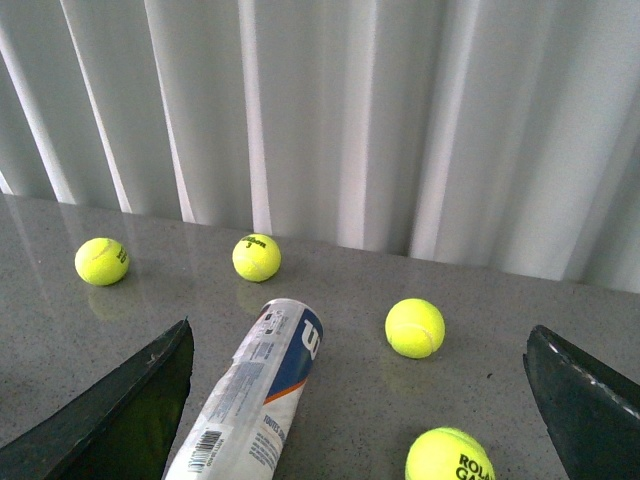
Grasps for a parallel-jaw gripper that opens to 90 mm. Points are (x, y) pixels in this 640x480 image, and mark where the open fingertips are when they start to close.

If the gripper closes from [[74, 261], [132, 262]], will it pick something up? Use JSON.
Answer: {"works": true}

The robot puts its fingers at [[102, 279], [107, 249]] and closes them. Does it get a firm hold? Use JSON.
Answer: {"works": true}

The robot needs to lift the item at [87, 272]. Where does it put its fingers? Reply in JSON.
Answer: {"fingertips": [[68, 269], [135, 258]]}

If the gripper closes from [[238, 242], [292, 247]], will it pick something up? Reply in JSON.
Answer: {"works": false, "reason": "misses"}

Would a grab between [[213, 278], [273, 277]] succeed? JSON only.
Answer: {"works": false, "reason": "misses"}

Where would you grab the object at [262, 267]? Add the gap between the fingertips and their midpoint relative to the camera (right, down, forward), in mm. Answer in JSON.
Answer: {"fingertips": [[228, 255], [284, 262]], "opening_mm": 85, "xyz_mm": [-93, 20, 578]}

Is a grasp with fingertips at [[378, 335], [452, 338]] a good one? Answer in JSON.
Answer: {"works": true}

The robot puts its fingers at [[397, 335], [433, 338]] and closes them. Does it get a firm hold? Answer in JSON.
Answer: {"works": false, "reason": "too_narrow"}

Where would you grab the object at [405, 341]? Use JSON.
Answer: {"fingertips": [[383, 315], [450, 346]]}

